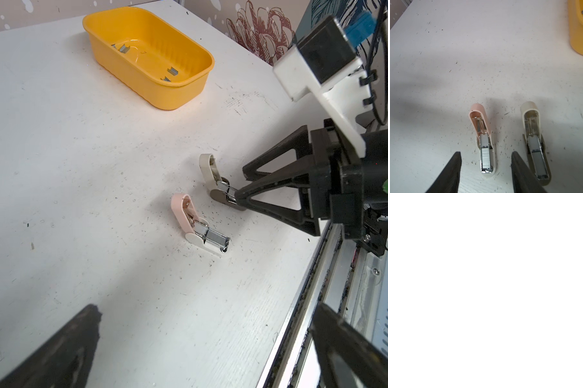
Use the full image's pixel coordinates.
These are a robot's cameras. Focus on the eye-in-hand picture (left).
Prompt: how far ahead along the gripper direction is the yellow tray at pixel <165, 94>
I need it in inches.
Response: 14.0 inches along the approach axis.

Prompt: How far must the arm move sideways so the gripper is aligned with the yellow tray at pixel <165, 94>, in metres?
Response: For the yellow tray at pixel <165, 94>: 0.066 metres to the left.

